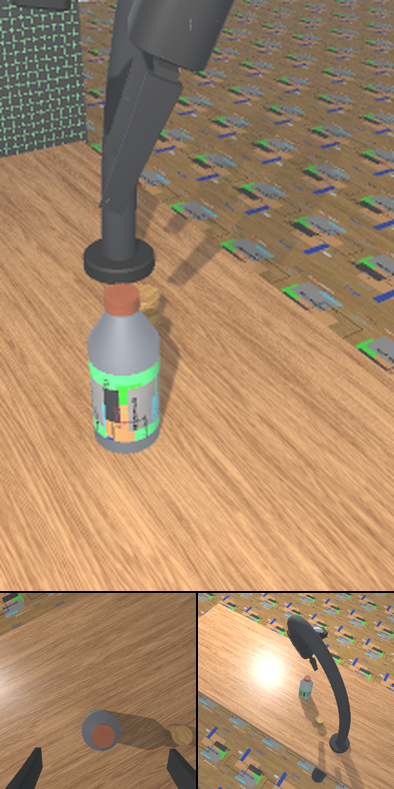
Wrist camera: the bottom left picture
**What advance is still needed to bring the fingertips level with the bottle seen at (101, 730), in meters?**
0.098

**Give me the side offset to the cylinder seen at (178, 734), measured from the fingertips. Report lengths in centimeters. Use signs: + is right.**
16.0

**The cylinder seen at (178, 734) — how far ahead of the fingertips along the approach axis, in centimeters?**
19.4

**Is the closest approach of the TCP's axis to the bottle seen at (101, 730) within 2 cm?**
No.

